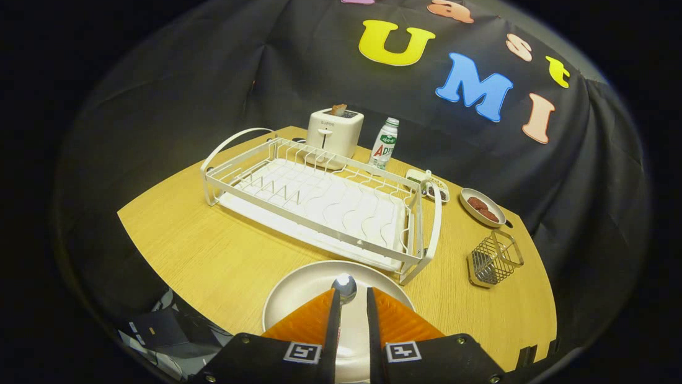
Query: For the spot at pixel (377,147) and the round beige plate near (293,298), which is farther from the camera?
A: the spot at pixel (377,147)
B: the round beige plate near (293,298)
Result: A: the spot at pixel (377,147)
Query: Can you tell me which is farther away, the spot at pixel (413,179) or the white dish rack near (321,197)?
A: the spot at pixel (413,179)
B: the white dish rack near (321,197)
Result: A: the spot at pixel (413,179)
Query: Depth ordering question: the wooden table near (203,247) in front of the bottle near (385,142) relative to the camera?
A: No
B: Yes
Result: B: Yes
